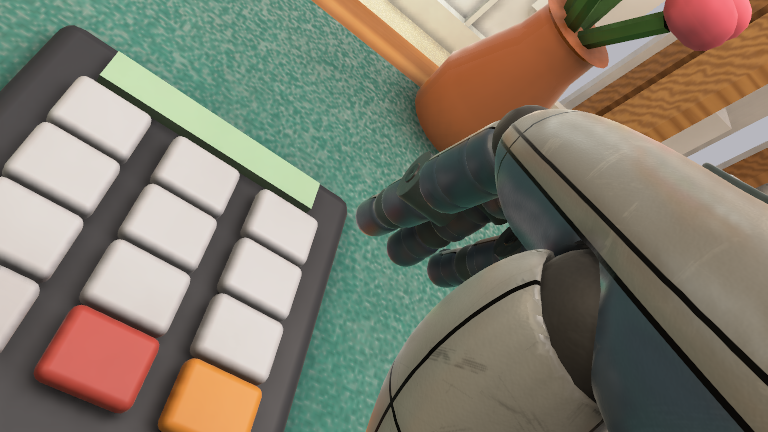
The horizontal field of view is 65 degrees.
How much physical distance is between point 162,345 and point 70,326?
0.049 meters

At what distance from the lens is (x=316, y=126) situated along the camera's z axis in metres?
0.483

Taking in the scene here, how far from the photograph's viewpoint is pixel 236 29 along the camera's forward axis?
1.554 ft

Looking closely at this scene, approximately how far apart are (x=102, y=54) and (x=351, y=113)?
21.1cm

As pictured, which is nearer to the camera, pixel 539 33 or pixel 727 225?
pixel 727 225

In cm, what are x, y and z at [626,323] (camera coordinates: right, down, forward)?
(2.8, 1.3, 7.0)

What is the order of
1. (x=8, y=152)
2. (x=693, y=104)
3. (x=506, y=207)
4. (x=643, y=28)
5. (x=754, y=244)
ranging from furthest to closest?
(x=693, y=104) > (x=643, y=28) > (x=8, y=152) > (x=506, y=207) > (x=754, y=244)

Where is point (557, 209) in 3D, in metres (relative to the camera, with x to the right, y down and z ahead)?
(0.027, -0.001, 0.093)

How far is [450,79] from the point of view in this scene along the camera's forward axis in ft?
1.771

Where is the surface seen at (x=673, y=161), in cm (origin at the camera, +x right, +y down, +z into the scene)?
(4.3, -0.8, 9.0)

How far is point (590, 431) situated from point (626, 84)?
2.413 metres

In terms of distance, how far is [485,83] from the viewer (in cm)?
52.2

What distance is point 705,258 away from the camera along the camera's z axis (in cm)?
6.8

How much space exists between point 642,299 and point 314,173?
0.400 meters

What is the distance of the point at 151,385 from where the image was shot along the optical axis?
0.297 m

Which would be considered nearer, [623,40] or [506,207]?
[506,207]

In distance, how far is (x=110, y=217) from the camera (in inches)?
12.63

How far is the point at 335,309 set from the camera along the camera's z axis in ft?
1.361

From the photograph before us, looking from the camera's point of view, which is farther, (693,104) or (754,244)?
(693,104)

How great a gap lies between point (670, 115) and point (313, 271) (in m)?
1.910

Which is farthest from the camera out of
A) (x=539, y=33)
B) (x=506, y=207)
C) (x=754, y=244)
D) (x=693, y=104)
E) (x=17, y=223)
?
(x=693, y=104)

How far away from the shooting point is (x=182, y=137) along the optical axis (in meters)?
0.356

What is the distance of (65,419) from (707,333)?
0.924 ft
